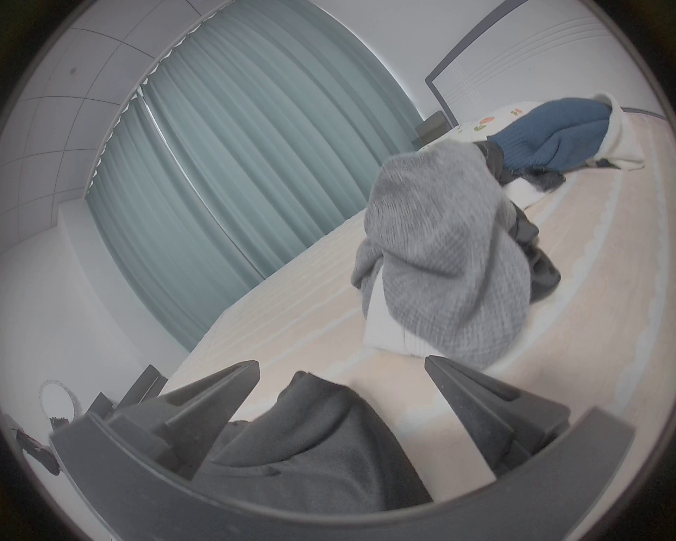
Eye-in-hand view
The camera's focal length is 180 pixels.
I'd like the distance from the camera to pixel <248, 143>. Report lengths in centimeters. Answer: 104.7
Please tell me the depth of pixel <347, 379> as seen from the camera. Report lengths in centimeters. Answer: 15.1
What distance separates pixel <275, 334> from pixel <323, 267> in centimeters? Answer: 22.6
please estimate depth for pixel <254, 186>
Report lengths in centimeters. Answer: 116.4
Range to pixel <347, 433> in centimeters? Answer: 9.0
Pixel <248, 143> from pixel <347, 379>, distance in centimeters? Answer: 148.8
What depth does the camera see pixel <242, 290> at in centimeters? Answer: 146.3
